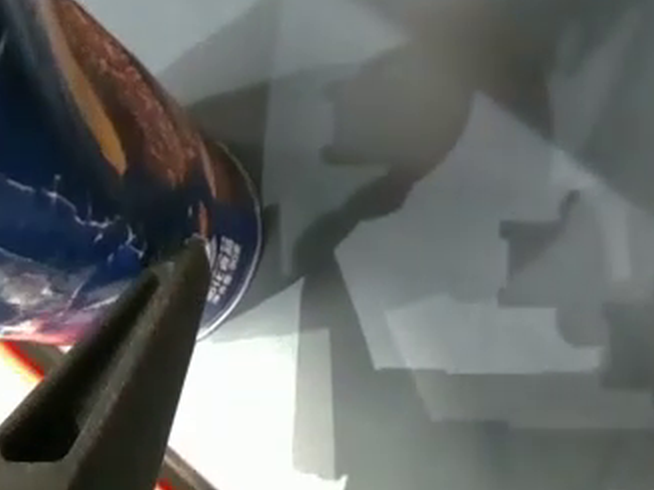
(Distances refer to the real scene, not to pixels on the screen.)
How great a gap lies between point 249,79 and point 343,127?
0.04 meters

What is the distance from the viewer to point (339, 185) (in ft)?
0.68

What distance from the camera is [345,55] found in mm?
220

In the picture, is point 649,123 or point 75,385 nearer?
point 75,385

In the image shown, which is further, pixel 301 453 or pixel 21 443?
pixel 301 453

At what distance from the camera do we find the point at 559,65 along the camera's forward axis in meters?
0.21

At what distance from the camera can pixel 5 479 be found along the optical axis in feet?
0.25

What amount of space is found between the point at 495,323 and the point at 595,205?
49 millimetres

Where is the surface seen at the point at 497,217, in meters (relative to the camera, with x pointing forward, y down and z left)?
(0.197, -0.008, -0.052)

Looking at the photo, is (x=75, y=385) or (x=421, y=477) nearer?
(x=75, y=385)

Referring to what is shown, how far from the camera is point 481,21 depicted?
8.60 inches

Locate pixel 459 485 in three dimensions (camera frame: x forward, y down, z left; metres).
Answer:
(0.175, 0.067, -0.037)

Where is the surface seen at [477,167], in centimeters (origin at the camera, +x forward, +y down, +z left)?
(20.3, -2.4, -4.7)

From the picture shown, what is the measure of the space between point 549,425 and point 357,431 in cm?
5.5

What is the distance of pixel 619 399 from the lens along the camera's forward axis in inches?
6.95

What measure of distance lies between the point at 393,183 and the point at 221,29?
0.08 metres

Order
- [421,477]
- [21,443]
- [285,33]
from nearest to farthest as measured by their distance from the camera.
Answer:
[21,443] < [421,477] < [285,33]

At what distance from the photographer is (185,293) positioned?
11.8 centimetres

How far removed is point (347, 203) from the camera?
20.4 centimetres

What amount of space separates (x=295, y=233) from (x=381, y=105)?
5.0cm

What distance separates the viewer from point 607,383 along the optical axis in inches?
7.02

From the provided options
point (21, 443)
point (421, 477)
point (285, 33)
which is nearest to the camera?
point (21, 443)

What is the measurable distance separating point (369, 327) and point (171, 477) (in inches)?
2.73
